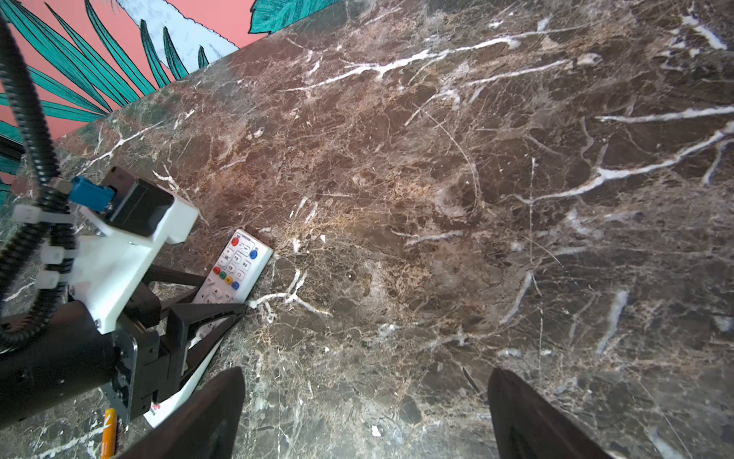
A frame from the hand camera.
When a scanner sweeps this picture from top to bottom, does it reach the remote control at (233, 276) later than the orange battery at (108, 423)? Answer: no
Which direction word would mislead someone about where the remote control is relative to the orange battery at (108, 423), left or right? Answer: left
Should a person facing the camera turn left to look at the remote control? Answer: no
